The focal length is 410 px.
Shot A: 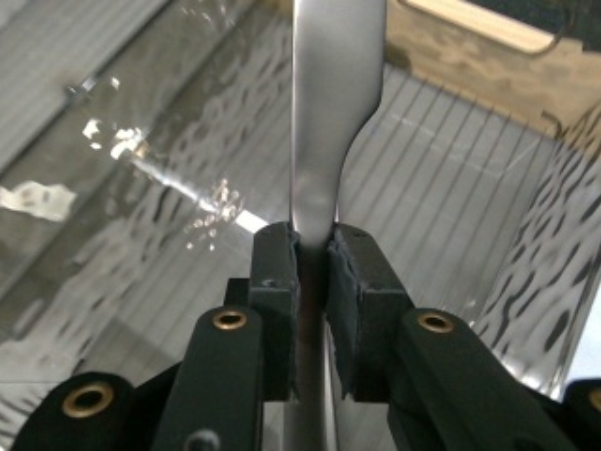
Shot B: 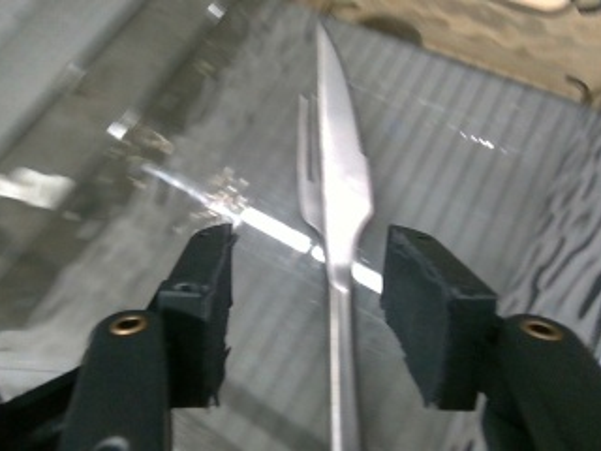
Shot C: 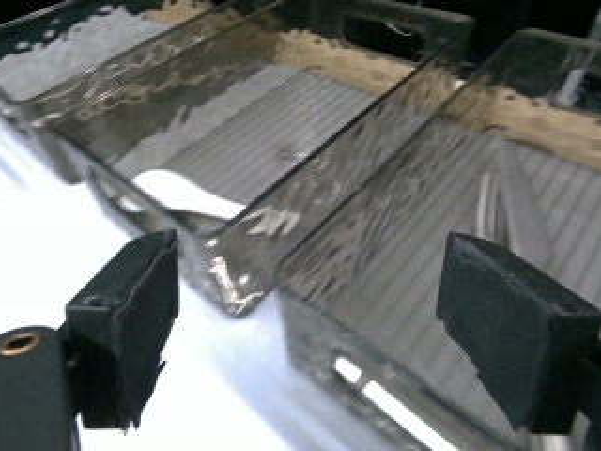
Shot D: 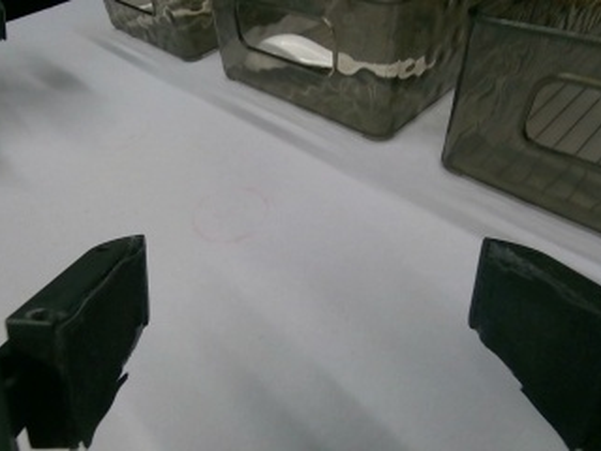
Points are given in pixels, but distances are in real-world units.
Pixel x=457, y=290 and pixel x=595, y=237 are 6.6 centimeters apart.
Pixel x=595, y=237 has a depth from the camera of 17.9 centimeters.
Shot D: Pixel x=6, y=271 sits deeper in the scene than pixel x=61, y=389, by 13.0 centimeters.
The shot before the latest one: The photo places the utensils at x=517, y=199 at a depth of 28.4 centimeters.
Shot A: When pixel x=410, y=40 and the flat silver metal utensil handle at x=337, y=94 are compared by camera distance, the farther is pixel x=410, y=40.
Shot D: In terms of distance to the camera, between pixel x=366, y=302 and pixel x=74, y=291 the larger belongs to pixel x=366, y=302.
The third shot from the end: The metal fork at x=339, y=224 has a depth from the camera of 17.9 centimeters.
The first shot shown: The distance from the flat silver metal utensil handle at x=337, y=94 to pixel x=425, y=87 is 17.4 centimeters.
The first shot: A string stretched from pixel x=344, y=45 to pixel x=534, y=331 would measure 11.9 centimeters.
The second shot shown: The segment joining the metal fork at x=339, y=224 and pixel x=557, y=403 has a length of 12.8 centimeters.
